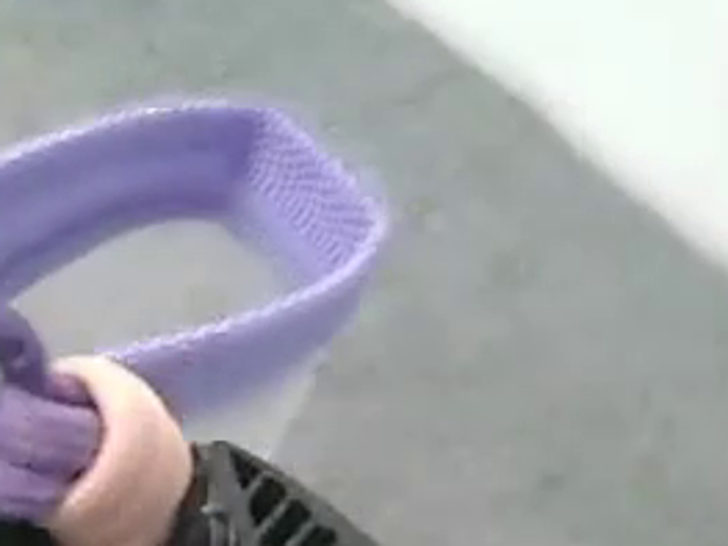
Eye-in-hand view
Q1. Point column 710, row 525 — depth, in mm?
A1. 403 mm

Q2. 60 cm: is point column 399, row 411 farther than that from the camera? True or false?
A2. false

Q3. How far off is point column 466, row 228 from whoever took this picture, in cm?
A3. 46.2 cm

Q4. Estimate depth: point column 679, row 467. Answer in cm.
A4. 41.5 cm

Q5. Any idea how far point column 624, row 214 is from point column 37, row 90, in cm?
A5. 22.6 cm

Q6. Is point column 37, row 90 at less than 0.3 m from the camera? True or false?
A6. false

